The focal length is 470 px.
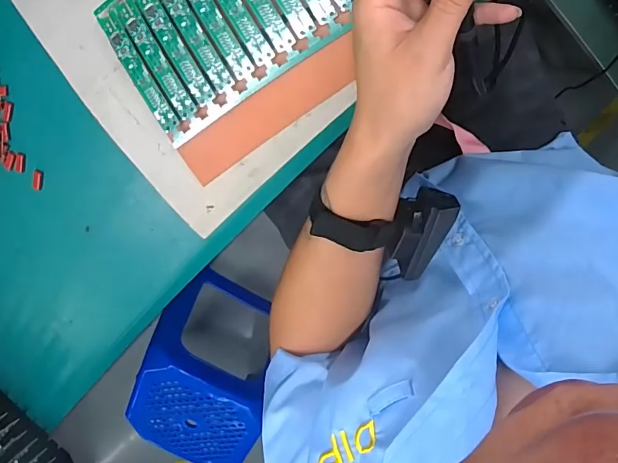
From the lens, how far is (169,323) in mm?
859

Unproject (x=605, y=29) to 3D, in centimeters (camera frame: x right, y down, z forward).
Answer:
(40.6, -27.5, 51.0)

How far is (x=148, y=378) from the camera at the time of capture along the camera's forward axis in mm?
823

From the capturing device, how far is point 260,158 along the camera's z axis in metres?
0.34

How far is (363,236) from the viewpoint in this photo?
0.33m

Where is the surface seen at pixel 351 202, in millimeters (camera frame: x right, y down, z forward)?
(28, -19, 310)

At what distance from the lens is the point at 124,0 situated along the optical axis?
29.1cm

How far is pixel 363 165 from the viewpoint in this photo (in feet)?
0.94

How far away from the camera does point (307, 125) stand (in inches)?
12.80

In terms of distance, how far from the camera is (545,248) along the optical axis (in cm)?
30.1

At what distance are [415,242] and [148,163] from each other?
21.0 centimetres

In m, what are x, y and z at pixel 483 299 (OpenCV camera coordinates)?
(0.123, 0.052, 0.322)

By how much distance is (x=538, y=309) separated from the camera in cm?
27.1
